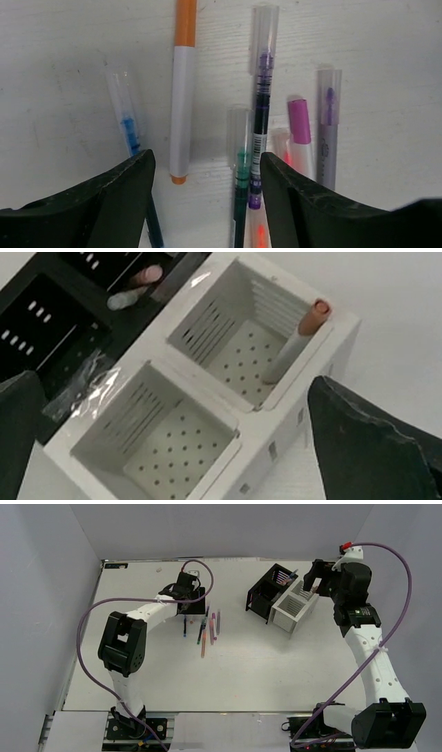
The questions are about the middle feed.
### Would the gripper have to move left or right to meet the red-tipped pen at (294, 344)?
right

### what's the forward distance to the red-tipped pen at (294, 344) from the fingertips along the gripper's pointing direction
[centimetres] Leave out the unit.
11.6

